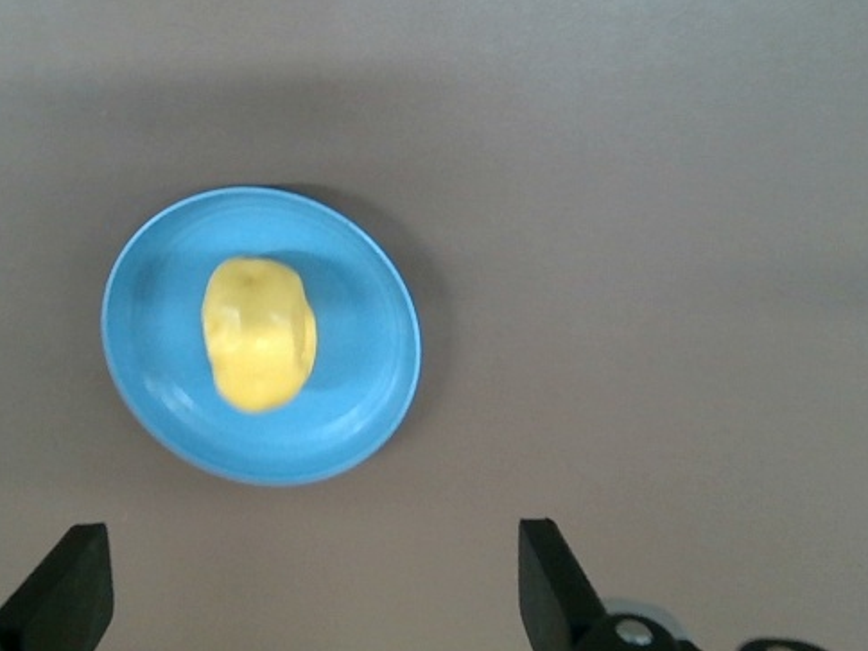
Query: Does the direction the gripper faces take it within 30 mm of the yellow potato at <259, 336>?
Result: no
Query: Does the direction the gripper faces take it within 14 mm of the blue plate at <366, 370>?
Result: no
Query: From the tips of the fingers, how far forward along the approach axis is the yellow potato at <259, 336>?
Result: approximately 231 mm
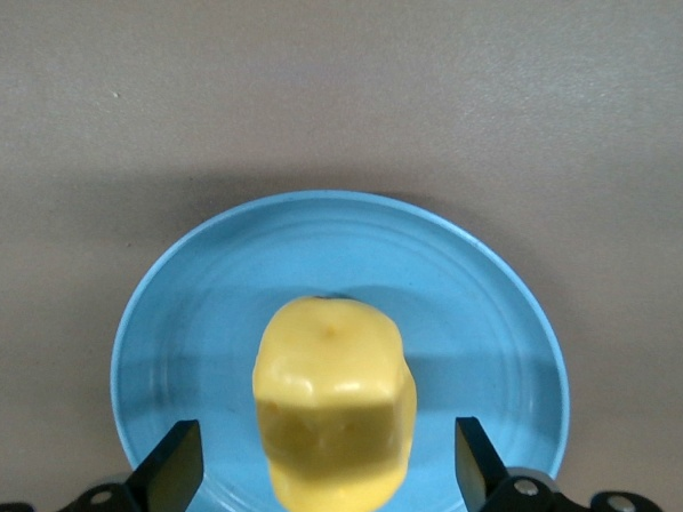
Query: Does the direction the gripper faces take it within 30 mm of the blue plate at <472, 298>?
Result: no
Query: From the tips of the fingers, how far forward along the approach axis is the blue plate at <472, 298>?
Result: approximately 30 mm
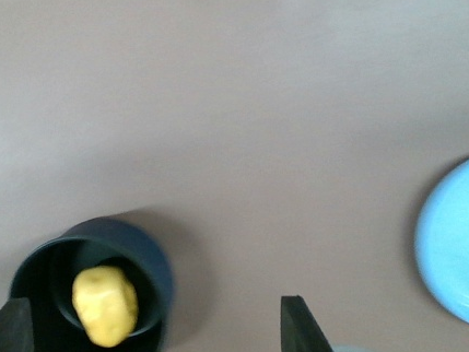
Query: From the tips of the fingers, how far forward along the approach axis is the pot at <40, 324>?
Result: approximately 298 mm
